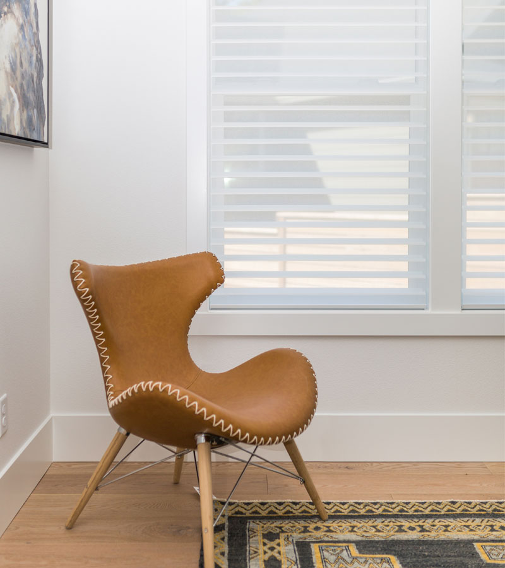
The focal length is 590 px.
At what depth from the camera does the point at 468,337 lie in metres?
2.33

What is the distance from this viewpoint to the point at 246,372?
1.97 meters

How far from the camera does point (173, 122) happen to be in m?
2.27

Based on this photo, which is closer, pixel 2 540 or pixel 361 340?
pixel 2 540

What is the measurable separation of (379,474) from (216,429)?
0.99 metres

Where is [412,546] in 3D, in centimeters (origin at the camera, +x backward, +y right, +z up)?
(-173, 47, -77)

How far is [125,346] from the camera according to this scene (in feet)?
6.07

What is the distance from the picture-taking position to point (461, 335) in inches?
91.0

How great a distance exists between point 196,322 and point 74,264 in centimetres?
70

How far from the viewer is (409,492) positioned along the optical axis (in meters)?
2.08

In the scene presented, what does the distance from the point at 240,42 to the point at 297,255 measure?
851 millimetres

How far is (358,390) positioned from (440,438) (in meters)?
0.37

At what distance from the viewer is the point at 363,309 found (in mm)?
2352

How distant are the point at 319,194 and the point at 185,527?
1301 millimetres

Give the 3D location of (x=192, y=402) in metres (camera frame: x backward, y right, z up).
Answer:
(-1.46, -0.15, -0.29)

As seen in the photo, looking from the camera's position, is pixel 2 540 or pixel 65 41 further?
pixel 65 41

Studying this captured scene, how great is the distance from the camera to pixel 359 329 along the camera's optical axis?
2.30 meters

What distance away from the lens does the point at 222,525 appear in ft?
6.05

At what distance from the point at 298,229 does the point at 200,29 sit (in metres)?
0.85

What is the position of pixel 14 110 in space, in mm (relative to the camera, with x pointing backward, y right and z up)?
(-1801, -727, 531)
